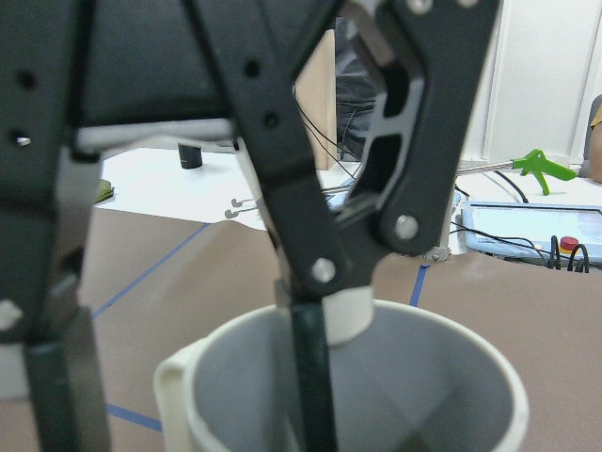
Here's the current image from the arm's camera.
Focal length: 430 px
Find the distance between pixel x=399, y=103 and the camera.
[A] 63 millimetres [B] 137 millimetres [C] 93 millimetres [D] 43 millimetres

C

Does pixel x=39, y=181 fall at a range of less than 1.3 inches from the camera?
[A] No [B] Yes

A

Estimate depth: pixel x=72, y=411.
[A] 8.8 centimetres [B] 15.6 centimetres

A

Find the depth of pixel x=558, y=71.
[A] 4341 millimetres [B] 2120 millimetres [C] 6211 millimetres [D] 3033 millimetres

B

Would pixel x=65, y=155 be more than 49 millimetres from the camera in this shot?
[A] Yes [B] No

A

